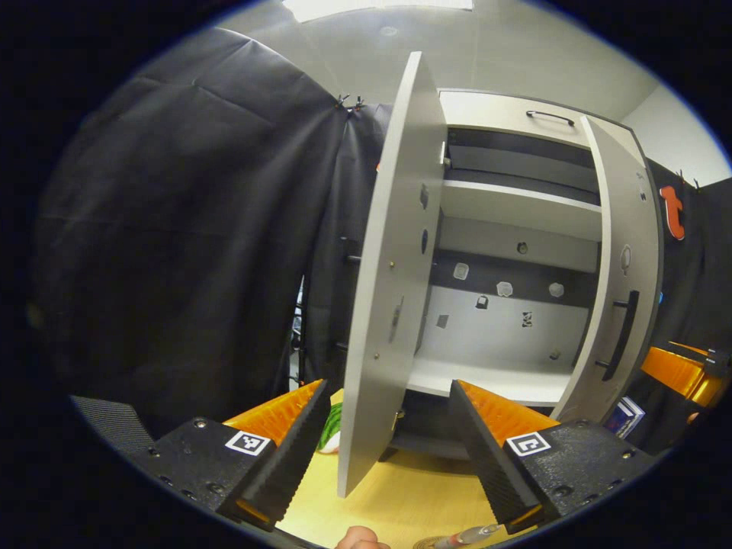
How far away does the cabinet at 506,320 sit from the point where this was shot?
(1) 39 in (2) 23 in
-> (2) 23 in
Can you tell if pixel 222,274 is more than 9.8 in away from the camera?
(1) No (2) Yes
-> (2) Yes
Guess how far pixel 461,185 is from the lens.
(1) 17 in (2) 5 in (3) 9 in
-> (1) 17 in
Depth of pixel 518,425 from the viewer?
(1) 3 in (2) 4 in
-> (1) 3 in
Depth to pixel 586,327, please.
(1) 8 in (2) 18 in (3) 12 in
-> (2) 18 in
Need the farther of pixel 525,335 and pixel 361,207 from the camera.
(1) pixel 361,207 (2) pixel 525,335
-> (1) pixel 361,207
